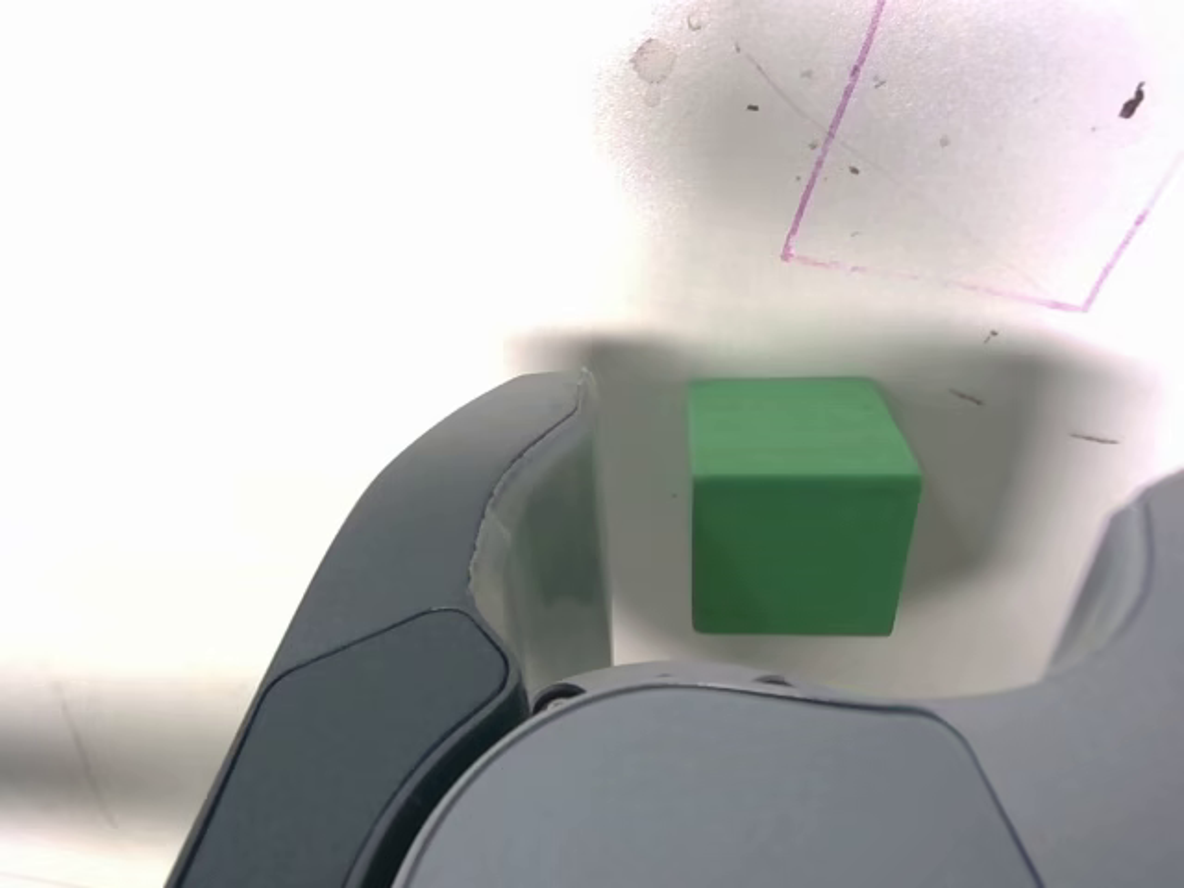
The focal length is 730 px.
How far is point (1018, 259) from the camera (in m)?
0.142
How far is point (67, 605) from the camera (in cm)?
22.3
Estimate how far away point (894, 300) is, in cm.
14.8
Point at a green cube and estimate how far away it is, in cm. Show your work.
Position in the image: (803, 467)
Edges: (692, 506), (916, 506)
Apparent span = 916 - 692 = 224 px
Actual span ≈ 3.8 cm
Distance from the camera = focal length · actual span / apparent span = 730 · 3.8 / 224 = 12.4 cm
